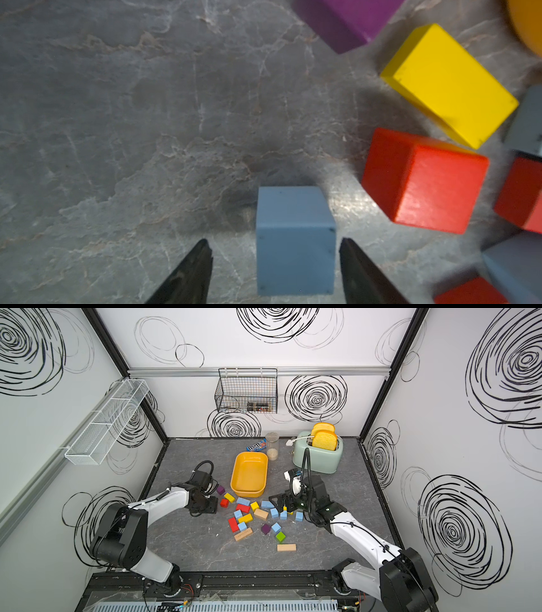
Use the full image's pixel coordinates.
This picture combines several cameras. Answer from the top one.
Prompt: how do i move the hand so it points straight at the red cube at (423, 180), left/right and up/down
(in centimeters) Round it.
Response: 5 right, 4 up

